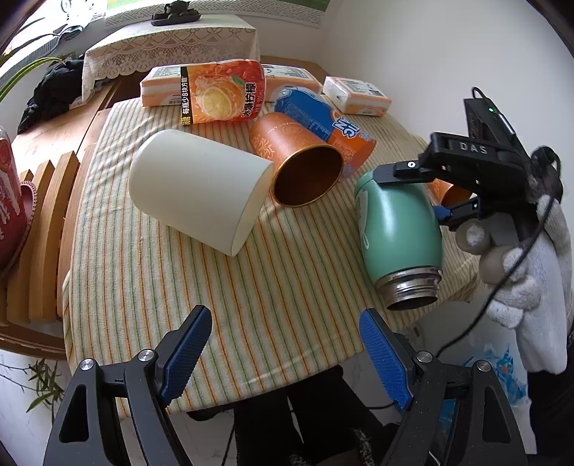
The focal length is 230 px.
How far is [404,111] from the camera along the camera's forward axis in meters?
0.930

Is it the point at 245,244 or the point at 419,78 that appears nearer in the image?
the point at 245,244

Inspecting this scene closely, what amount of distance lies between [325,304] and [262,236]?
0.079 meters

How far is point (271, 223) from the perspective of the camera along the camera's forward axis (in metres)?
0.210

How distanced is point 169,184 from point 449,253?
342 millimetres

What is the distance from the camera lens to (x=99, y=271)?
0.140m

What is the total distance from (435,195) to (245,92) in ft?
1.009

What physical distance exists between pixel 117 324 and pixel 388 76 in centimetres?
140.8

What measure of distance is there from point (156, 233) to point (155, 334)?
0.276 ft

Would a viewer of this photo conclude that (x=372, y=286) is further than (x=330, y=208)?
No

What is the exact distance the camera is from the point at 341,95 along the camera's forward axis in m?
0.350

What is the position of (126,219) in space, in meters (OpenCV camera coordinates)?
(-0.144, -0.014, 0.170)

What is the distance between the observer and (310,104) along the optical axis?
0.763 ft

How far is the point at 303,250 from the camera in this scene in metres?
0.204

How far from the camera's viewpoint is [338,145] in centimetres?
22.2

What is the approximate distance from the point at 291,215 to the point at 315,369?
0.459ft

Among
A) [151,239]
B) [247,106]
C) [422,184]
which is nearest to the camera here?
[151,239]

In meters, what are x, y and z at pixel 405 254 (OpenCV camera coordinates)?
(0.088, 0.015, 0.154)

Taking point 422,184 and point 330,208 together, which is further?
point 330,208

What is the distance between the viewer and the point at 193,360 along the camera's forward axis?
0.083 metres

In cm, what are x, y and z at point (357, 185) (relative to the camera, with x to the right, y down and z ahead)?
(6.9, -4.7, 21.4)

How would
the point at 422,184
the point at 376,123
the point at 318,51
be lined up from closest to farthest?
the point at 422,184 < the point at 376,123 < the point at 318,51

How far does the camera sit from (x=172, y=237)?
0.176 m
